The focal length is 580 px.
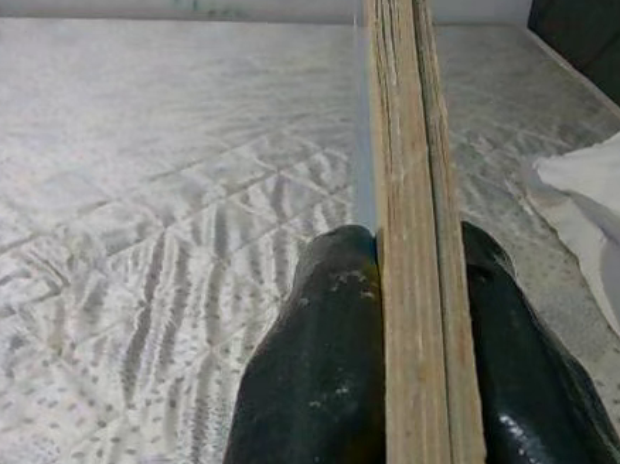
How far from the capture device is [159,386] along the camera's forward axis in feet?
1.732

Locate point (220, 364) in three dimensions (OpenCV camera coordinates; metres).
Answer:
(-0.082, 0.122, 0.547)

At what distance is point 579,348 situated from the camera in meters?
0.568

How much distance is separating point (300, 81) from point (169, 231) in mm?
471

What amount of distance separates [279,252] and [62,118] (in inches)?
18.62

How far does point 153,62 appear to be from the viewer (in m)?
1.105

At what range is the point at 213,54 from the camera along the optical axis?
45.08 inches

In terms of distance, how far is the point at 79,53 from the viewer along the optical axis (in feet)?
3.722

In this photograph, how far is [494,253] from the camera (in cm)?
7.5

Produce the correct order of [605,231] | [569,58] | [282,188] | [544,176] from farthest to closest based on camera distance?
[569,58] > [282,188] > [544,176] > [605,231]

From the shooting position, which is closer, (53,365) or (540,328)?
(540,328)

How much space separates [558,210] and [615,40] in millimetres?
538

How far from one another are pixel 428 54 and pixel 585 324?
0.595 m

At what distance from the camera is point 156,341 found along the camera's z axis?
570 millimetres

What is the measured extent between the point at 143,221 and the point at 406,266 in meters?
0.687

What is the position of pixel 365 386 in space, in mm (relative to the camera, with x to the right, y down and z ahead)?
(6, 16, 60)

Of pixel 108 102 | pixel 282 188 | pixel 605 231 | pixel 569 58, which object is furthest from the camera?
pixel 569 58

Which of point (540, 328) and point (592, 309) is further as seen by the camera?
point (592, 309)

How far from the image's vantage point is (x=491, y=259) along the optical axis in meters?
0.073

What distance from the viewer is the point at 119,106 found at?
0.958 m

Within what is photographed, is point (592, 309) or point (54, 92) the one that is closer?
point (592, 309)

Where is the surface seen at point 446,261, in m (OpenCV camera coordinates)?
(0.015, 0.003, 0.064)

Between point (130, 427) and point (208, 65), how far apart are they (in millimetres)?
769
